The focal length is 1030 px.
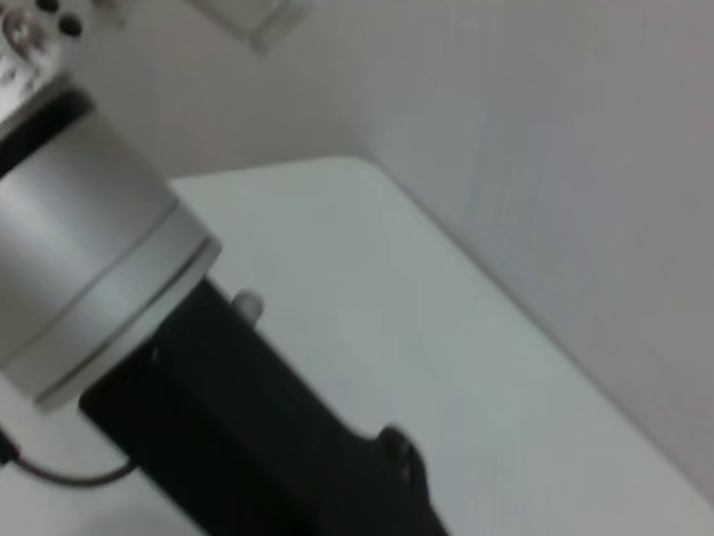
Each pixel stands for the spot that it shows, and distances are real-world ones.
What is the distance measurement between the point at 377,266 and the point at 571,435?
17.3 centimetres

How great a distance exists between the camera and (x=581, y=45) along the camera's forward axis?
0.510 meters

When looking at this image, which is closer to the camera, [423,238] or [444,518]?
[444,518]

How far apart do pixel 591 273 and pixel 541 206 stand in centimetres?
4.9

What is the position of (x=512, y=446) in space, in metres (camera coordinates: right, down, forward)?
(0.078, 0.089, 0.515)

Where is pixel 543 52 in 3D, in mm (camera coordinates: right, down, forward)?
(95, -110, 535)

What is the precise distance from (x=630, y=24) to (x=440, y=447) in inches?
8.59

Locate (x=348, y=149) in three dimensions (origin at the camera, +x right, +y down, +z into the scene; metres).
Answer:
(-0.006, -0.083, 0.729)

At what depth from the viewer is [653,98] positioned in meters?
0.476

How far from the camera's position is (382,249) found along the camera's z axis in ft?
2.157

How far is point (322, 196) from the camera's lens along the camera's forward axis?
70.8 centimetres

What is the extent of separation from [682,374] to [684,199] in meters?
0.085

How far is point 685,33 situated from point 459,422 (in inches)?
8.40

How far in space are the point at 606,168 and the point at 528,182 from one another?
0.063 metres

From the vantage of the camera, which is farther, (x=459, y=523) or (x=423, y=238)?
(x=423, y=238)

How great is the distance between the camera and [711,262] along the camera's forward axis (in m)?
0.464

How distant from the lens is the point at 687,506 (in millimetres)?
492

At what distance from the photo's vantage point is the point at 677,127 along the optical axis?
1.530 ft

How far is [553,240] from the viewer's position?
55.7 centimetres

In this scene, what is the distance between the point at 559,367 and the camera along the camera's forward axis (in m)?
0.572
